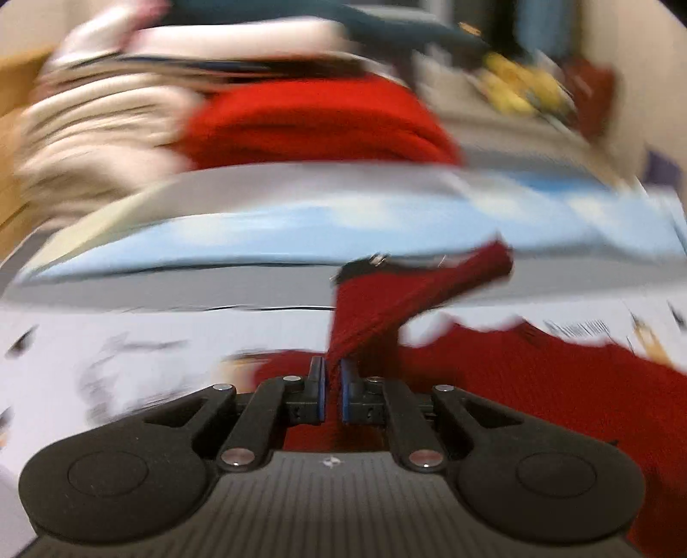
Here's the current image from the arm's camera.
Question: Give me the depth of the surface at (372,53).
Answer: Its depth is about 598 mm.

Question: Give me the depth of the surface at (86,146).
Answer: Its depth is about 493 mm.

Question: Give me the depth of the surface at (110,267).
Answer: Its depth is about 464 mm.

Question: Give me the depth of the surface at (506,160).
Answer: Its depth is about 835 mm.

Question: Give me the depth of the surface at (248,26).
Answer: Its depth is about 481 mm.

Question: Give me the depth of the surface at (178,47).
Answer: Its depth is about 483 mm.

